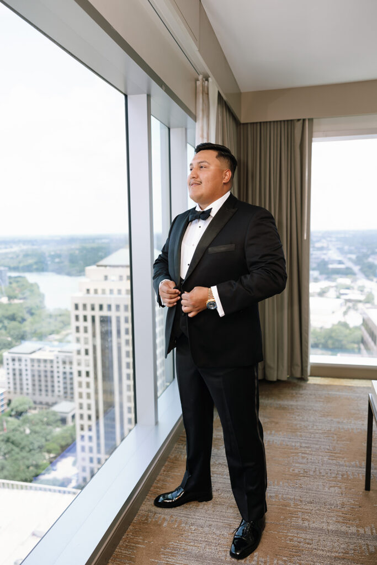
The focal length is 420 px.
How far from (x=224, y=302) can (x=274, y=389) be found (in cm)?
234

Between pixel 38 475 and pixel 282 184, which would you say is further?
pixel 282 184

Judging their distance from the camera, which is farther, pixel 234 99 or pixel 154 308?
pixel 234 99

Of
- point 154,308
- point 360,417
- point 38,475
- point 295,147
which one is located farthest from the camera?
point 295,147

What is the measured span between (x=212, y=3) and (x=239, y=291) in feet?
5.77

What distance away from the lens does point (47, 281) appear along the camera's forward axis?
2072mm

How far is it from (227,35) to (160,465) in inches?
107

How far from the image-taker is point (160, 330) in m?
3.05

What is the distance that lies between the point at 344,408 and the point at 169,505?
6.01 feet

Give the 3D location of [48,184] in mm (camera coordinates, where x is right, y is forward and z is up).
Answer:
(-698, 2080, 488)

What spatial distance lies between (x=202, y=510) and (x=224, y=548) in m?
0.26

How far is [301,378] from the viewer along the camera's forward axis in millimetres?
3994

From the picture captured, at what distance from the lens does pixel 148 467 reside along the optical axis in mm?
2195

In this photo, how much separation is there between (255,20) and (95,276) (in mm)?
1817

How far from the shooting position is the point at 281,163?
12.4 feet

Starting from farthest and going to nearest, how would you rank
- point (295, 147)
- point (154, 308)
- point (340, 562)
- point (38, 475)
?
point (295, 147)
point (154, 308)
point (38, 475)
point (340, 562)

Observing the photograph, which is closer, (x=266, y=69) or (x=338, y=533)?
(x=338, y=533)

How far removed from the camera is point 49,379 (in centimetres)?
221

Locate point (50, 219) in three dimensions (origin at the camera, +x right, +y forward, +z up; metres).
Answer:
(-0.69, 2.09, 0.32)

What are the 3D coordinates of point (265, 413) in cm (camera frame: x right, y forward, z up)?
(59, 321, -101)

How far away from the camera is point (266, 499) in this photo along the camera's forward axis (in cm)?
215

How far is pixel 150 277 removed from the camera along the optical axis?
242 centimetres

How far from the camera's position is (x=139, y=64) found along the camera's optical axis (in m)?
1.84
